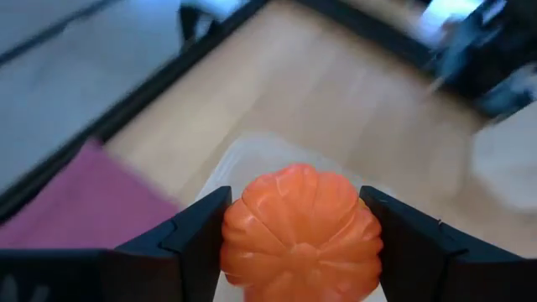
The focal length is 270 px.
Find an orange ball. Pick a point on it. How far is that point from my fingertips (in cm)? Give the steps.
Where the fingertips would meet: pixel (296, 201), depth ≈ 11.0 cm
Orange ball: pixel (299, 235), depth ≈ 7.8 cm
Forward = object depth - fingertip depth = 7.8 - 11.0 = -3.2 cm
Right of the fingertips ≈ -0.2 cm
Down from the fingertips ≈ 0.4 cm
Total distance = √(forward² + right² + down²) = √((-3.2)² + (-0.2)² + 0.4²) = 3.2 cm
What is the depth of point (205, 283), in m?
0.077
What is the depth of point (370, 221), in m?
0.083
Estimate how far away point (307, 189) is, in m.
0.083
